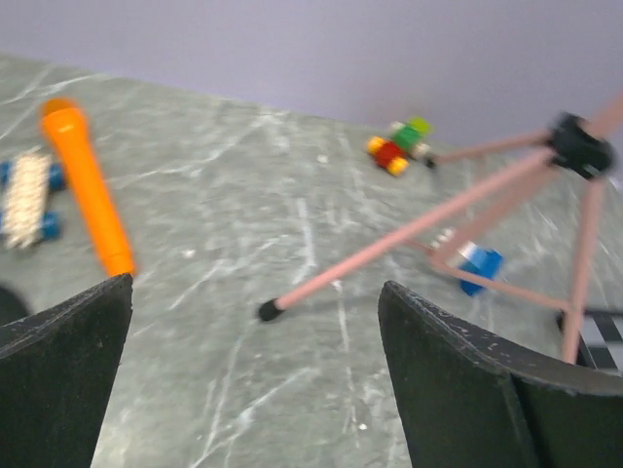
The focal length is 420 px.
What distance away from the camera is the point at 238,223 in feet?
1.659

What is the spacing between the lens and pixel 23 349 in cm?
7.9

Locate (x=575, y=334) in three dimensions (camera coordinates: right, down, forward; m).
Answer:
(0.278, 0.107, 0.467)

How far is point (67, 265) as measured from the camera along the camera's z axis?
40.5cm

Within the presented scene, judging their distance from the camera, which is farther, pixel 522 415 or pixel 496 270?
pixel 496 270

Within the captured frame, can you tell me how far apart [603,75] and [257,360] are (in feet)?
2.138

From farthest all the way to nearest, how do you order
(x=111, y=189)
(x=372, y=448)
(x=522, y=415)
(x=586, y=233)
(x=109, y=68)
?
1. (x=109, y=68)
2. (x=111, y=189)
3. (x=372, y=448)
4. (x=586, y=233)
5. (x=522, y=415)

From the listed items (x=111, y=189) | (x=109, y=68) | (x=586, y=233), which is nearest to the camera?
(x=586, y=233)

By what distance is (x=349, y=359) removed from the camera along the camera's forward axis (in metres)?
0.465

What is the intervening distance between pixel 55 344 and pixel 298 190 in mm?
484

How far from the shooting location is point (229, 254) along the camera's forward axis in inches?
18.84

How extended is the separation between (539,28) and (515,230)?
28.4 cm

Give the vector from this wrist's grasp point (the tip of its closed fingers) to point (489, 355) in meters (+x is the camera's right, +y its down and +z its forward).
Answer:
(0.055, 0.005, -0.063)

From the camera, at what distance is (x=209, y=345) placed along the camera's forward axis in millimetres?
417

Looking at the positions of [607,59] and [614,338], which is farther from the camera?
[607,59]

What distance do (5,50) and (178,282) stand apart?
0.404 meters

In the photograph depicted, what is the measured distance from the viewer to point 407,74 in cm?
62.6

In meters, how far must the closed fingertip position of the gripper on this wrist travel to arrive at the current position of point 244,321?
0.309

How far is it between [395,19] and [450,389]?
56.3 cm

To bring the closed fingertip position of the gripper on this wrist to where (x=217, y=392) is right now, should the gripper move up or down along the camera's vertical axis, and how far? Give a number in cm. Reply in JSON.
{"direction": "down", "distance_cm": 13.4}

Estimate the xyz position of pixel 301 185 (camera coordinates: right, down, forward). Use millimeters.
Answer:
(-15, -65, 574)

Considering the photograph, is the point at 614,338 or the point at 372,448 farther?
the point at 614,338

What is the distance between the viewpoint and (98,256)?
1.382ft

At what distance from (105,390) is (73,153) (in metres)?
0.395

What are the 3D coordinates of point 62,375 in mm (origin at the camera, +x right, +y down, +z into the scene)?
(-59, 34, 94)

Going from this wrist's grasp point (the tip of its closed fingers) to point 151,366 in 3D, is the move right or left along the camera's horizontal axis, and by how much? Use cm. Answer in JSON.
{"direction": "left", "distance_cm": 13.3}

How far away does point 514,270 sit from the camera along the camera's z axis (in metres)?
0.630
